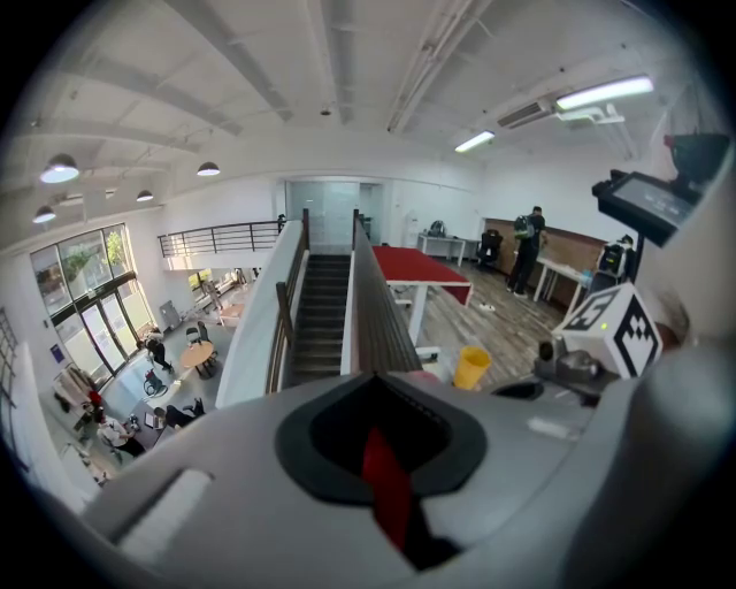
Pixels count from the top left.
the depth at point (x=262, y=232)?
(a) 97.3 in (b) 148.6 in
b
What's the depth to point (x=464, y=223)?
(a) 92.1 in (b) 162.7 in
b
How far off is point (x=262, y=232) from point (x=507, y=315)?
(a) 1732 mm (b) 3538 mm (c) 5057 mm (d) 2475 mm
c
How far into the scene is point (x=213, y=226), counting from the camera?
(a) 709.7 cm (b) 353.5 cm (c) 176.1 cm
b
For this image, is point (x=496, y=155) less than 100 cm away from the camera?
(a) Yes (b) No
b
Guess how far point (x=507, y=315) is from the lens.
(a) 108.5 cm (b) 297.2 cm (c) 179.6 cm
c
